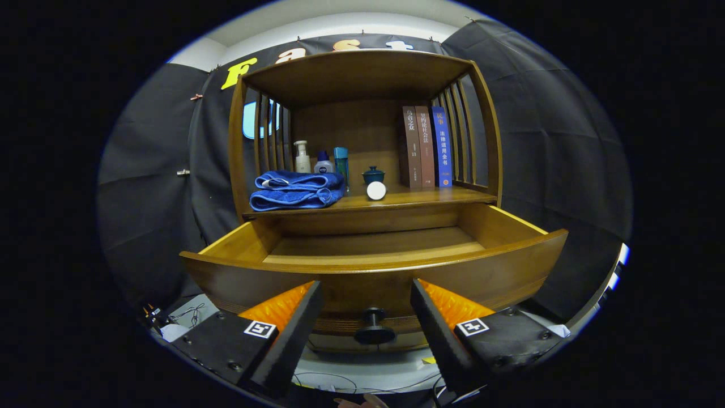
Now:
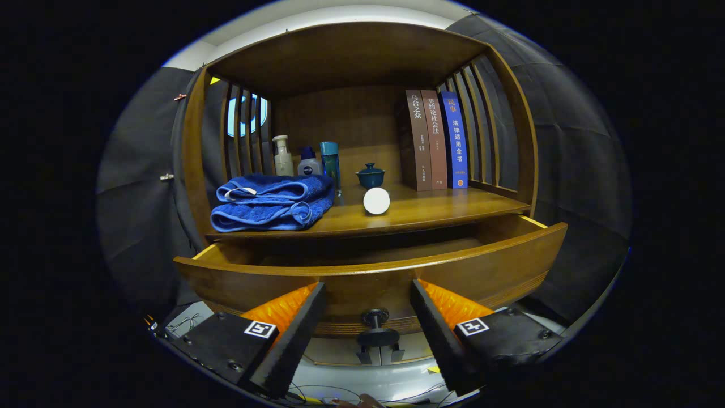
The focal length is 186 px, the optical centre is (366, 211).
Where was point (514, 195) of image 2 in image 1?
[485, 189]
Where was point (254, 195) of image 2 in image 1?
[287, 184]
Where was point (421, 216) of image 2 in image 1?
[408, 201]
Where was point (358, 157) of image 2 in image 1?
[364, 160]
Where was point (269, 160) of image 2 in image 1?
[289, 161]
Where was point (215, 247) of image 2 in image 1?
[248, 225]
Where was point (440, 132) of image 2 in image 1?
[430, 141]
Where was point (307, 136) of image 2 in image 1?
[321, 141]
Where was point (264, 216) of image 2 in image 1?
[296, 198]
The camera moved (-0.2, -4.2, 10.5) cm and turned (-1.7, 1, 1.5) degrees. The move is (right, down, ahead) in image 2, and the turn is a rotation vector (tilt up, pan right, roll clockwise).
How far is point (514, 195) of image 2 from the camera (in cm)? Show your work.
Same point in image 1: (485, 189)
Lens distortion: too large to triangulate
Depth by eye ≈ 25.4 cm
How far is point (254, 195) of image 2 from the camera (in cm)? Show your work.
Same point in image 1: (287, 184)
Lens distortion: too large to triangulate
Depth by eye ≈ 23.8 cm
